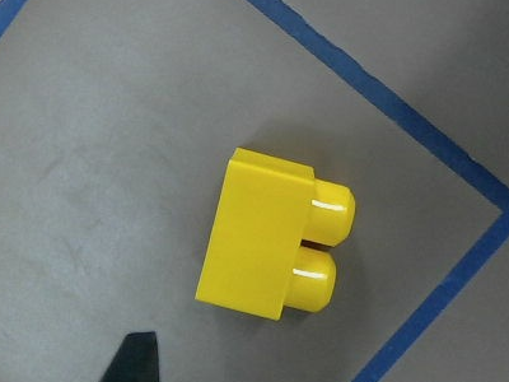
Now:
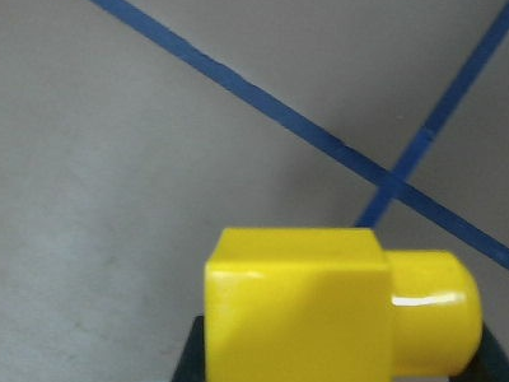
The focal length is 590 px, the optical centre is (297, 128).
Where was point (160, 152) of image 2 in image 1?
[257, 141]
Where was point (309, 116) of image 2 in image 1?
[433, 120]
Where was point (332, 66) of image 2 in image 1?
[468, 65]
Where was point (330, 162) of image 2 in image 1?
[449, 176]
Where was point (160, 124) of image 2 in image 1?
[260, 109]
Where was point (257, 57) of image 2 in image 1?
[381, 45]
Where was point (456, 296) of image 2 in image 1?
moved
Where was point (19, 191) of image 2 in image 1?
[96, 166]
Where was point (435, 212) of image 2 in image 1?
out of view
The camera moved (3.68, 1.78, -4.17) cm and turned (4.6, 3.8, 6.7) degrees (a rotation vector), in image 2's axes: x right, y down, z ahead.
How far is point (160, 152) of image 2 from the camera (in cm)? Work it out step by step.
Same point in image 1: (257, 141)
Lens distortion: small
Corrected for the turn = (257, 141) rotated by (-4.6, -3.8, -6.7) degrees = (222, 196)
Parallax in x = 222 - 160 = 62 px
Pixels from centre = 222 - 297 = -75 px
Depth = (focal length × move right - pixels from centre × move ahead) / parallax = (590 × 3.68 - (-75) × (-4.17)) / 62 = (2171.2 - 312.75) / 62 = 1858.45 / 62 = 30.0 cm
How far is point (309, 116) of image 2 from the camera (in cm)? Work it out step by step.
Same point in image 1: (433, 120)
Lens distortion: small
Corrected for the turn = (433, 120) rotated by (-4.6, -3.8, -6.7) degrees = (393, 154)
Parallax in x = 393 - 309 = 84 px
Pixels from centre = 393 - 297 = 96 px
Depth = (focal length × move right - pixels from centre × move ahead) / parallax = (590 × 3.68 - 96 × (-4.17)) / 84 = (2171.2 - (-400.32)) / 84 = 2571.52 / 84 = 30.6 cm
